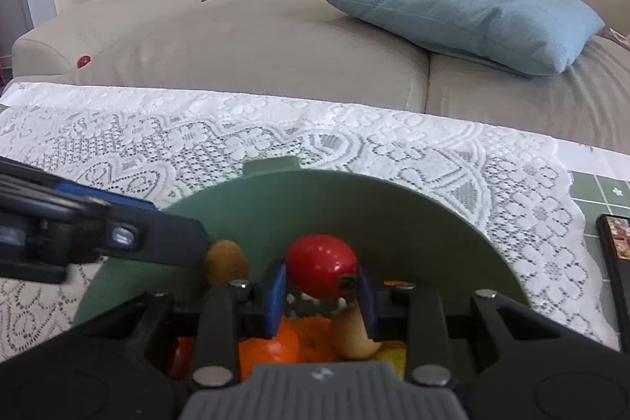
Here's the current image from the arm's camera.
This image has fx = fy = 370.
Input: Which way in the image, up or down, should the robot move the tan fruit seen at (x=349, y=337) to put it at the red fruit seen at (x=318, y=259)?
Output: up
Input: Would the red fruit seen at (x=318, y=259) turn out narrow enough for fingers spreading to 11 mm?
Output: no
